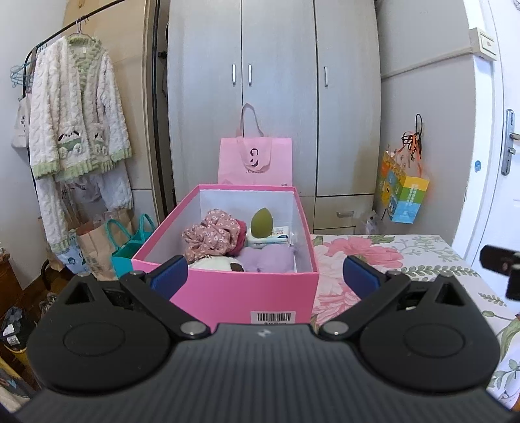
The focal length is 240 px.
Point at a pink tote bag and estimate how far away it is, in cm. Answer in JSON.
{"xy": [262, 160], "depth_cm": 101.3}
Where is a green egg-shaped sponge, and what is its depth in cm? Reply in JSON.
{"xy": [262, 219], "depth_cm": 41.9}
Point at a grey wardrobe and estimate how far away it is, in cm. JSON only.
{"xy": [304, 61], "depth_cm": 97.6}
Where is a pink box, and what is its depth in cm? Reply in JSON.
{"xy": [215, 297], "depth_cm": 23.8}
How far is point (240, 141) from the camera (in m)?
1.03
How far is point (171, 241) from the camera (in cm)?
34.5
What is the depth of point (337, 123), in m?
1.08
